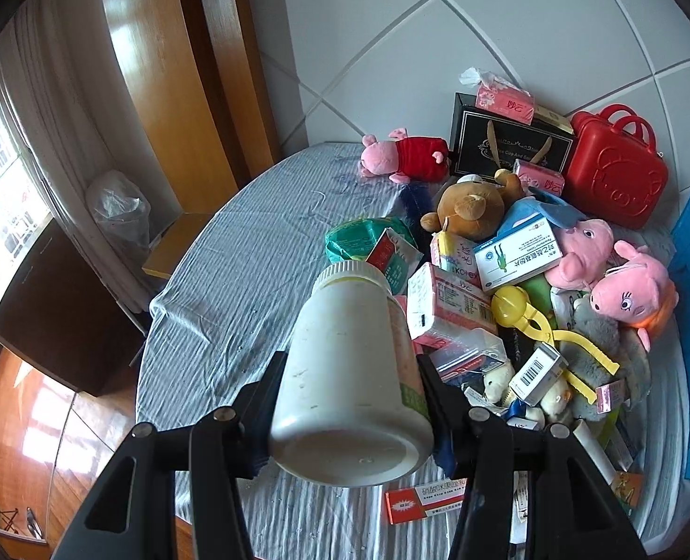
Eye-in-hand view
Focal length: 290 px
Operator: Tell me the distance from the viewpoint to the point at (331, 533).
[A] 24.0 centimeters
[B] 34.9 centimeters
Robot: [A] 24.0 centimeters
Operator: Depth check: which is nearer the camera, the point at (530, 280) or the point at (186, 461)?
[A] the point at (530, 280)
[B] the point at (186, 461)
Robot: [B] the point at (186, 461)
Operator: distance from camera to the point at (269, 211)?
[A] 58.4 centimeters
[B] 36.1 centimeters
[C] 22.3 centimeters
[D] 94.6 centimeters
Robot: [A] 58.4 centimeters
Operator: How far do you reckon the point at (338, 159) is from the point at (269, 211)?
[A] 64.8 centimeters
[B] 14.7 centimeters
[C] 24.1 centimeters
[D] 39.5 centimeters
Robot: [C] 24.1 centimeters
